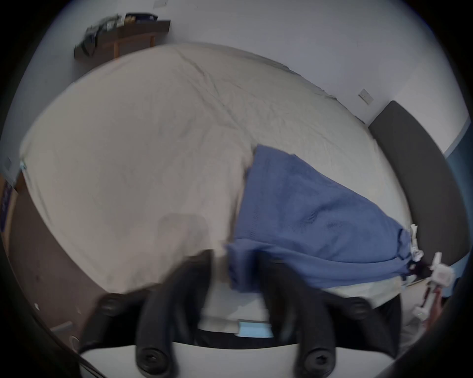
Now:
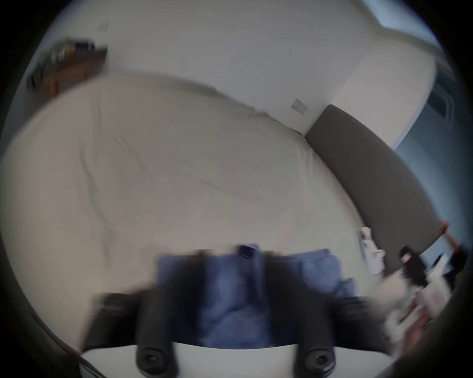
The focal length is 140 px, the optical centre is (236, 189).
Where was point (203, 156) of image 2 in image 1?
[307, 117]
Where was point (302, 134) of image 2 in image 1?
[366, 124]
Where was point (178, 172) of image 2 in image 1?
[296, 123]
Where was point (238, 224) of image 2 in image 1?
[344, 175]
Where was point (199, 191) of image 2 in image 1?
[315, 141]
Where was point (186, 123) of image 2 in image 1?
[283, 89]
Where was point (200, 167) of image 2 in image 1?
[309, 124]
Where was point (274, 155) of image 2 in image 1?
[351, 134]
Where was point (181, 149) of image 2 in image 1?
[290, 107]
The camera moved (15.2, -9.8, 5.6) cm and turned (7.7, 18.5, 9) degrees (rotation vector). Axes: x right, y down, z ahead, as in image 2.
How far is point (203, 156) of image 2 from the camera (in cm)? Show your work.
Match in image 1: (307, 117)
Lens distortion: too large to triangulate
Depth ≈ 38.3 cm
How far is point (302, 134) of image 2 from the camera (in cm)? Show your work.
Match in image 1: (366, 124)
Lens distortion: too large to triangulate
Depth ≈ 139.4 cm
